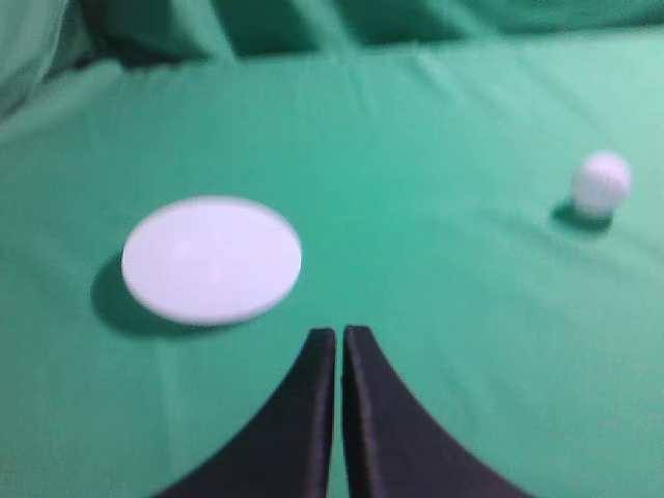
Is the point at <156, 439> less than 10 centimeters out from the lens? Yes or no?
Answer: No
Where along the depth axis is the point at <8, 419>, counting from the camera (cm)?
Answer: 26.0
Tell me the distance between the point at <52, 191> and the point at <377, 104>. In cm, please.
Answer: 33.4
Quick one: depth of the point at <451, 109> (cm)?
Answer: 55.3
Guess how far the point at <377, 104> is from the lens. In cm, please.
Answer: 56.8
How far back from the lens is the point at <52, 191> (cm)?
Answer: 43.2
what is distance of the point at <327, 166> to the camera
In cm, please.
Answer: 46.1
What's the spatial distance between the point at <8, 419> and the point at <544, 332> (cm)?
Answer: 29.3
